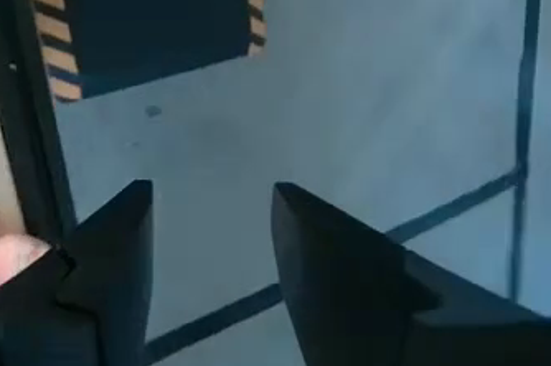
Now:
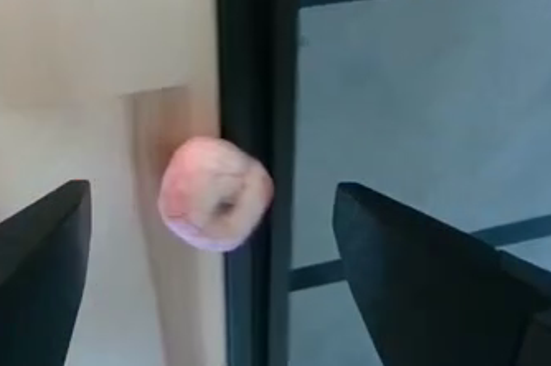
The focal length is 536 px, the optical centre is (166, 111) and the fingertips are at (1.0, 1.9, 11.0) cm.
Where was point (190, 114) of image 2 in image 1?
[0, 220]
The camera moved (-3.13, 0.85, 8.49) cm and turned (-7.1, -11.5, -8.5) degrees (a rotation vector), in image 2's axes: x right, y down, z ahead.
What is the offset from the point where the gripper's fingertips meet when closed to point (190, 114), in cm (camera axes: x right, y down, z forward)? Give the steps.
Match in image 1: (0, 220)
Lens distortion: small
Corrected for the turn = (0, 220) rotated by (7.1, 11.5, 8.5) degrees = (105, 133)
Shift in x = 105 - 190 = -85 px
Pixels from centre = 105 - 166 = -61 px
Depth = (focal length * move right - pixels from centre * move ahead) / shift = (536 * (-3.13) - (-61) * 8.49) / (-85) = (-1677.68 - (-517.89)) / (-85) = -1159.79 / (-85) = 13.6 cm
Right of the camera = (x - centre x) * depth / focal length = (190 - 166) * 13.6 / 536 = 0.6 cm
Down from the camera = (y - centre y) * depth / focal length = (114 - 111) * 13.6 / 536 = 0.1 cm
From the fingertips = (right, down, depth) - fingertips = (0.6, 0.1, 13.6) - (1.0, 1.9, 11.0) = (-0.4, -1.8, 2.6) cm
Between the fingers? no
